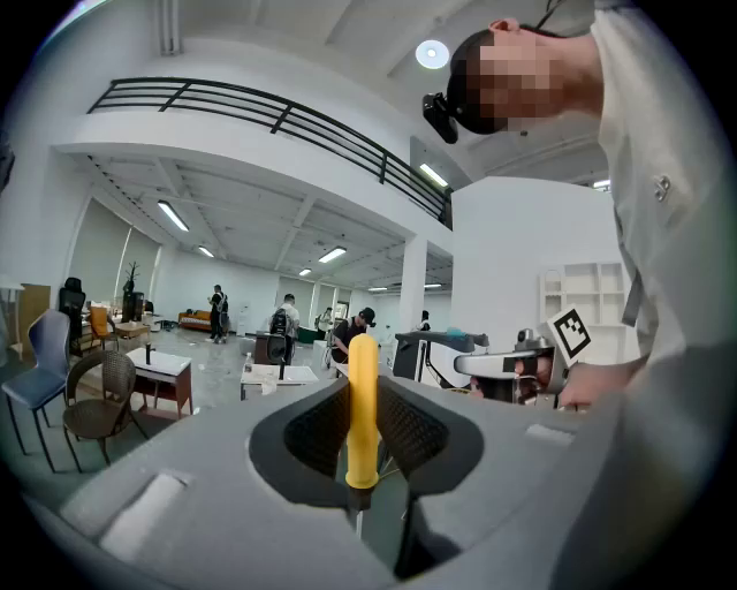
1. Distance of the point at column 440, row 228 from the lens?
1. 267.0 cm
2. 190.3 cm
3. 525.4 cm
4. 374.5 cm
1
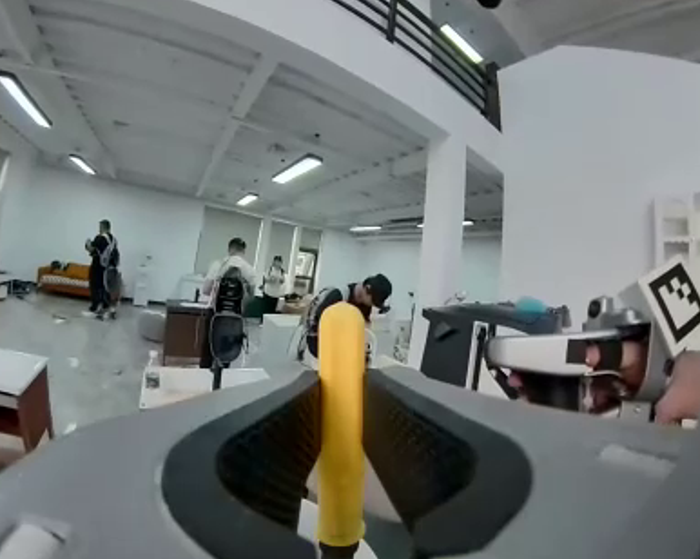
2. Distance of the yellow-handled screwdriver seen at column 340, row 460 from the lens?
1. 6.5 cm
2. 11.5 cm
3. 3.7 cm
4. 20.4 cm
2
